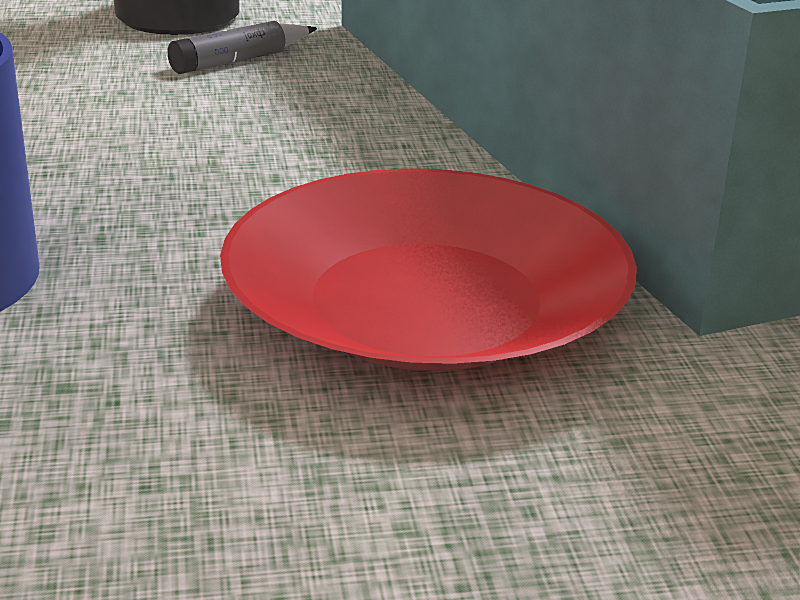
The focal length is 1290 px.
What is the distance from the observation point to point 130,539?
365mm

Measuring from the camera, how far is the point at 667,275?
483 millimetres

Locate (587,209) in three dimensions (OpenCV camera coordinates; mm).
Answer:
(74, -36, 509)

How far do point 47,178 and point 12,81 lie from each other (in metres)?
0.122

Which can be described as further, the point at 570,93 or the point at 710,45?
the point at 570,93

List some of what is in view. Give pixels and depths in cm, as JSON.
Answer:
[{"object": "plate", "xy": [428, 267], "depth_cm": 50.2}]

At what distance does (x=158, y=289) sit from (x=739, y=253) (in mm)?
214

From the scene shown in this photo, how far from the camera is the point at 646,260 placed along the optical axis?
19.51 inches

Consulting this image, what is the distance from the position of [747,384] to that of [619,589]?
0.392 ft

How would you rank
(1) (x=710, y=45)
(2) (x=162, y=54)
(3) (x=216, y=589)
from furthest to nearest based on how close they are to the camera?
(2) (x=162, y=54) → (1) (x=710, y=45) → (3) (x=216, y=589)

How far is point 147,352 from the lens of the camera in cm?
45.0

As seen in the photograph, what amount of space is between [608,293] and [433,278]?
0.071m

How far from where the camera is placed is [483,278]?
0.495 meters

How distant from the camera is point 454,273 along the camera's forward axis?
0.498 metres

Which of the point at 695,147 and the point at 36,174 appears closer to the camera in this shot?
the point at 695,147

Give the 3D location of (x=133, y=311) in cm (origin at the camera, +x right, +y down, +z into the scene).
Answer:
(-9.8, 0.4, 47.4)

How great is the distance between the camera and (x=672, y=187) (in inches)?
18.52

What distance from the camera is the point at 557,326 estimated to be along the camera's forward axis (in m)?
0.452
